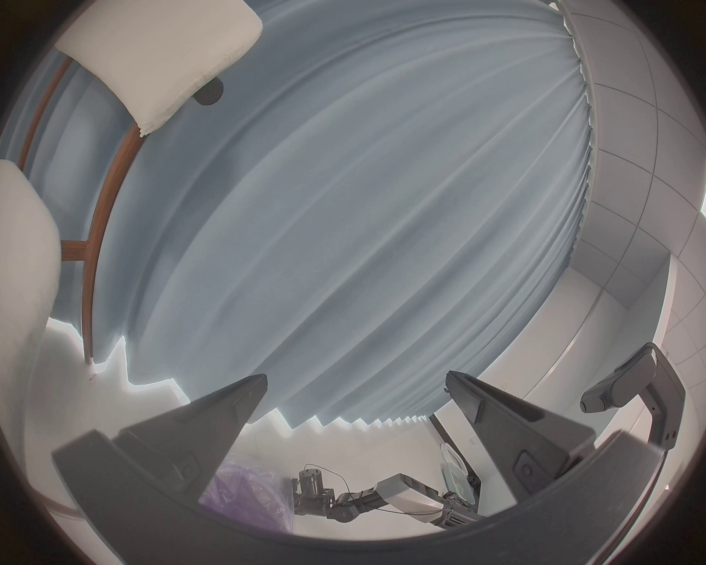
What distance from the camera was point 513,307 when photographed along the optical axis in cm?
100.1

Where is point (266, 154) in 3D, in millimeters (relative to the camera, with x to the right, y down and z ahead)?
(-106, -158, 194)

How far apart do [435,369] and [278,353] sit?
0.82 metres

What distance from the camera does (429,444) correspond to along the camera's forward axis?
56.28 inches

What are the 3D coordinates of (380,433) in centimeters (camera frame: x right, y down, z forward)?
(18.3, 101.4, 107.7)

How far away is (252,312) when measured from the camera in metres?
0.33

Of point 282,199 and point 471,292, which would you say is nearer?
point 282,199

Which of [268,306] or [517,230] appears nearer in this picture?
[268,306]

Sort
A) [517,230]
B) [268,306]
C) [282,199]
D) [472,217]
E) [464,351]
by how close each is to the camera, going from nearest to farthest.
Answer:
[282,199] → [268,306] → [472,217] → [517,230] → [464,351]

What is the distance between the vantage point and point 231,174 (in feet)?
0.66

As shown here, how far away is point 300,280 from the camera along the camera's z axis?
12.71 inches

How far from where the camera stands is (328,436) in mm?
783

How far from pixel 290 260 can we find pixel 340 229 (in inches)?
4.07

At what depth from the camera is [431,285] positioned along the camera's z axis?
55.4cm

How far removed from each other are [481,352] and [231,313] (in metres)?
1.57

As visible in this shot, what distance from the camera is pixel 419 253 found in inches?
16.70

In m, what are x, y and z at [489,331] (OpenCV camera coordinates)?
(0.849, 0.296, 1.007)

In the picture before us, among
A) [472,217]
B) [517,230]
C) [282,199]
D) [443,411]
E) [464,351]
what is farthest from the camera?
[443,411]

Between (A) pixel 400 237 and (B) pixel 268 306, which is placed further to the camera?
(A) pixel 400 237

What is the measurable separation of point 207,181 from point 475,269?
0.69 m

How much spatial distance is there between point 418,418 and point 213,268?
2236 millimetres

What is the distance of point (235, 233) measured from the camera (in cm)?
25.3

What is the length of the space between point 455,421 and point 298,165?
2.64 metres
